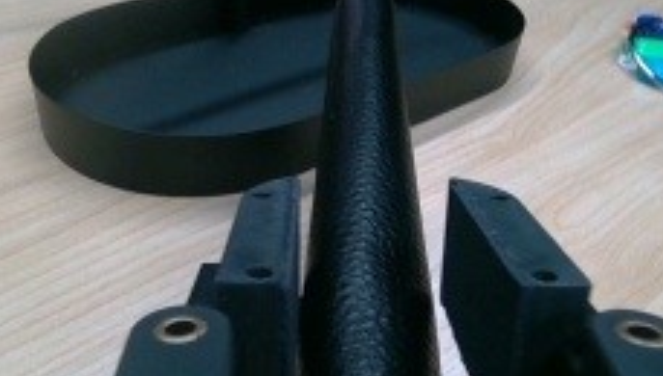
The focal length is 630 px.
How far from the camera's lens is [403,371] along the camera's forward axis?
0.272 feet

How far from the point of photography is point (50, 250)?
0.750ft

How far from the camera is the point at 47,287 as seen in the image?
0.701ft

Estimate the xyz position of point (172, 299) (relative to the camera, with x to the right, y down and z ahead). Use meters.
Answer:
(-0.055, 0.039, 0.215)

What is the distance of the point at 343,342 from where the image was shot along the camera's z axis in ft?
0.282

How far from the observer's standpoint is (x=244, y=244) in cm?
8.5

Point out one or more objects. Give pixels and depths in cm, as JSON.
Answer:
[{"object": "wallet", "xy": [366, 111], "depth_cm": 16.6}]

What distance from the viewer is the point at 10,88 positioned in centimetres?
32.2

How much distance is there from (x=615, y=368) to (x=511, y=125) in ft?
0.939

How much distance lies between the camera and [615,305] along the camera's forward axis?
0.765ft

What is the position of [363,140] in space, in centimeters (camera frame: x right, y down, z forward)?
(0.7, -1.1, 15.1)

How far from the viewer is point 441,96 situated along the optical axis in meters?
0.332

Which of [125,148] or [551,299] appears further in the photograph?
[125,148]

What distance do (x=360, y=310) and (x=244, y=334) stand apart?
2.1 centimetres

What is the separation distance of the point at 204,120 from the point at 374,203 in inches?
8.25

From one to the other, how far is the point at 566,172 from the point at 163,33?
9.37 inches

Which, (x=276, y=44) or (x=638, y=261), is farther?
(x=276, y=44)
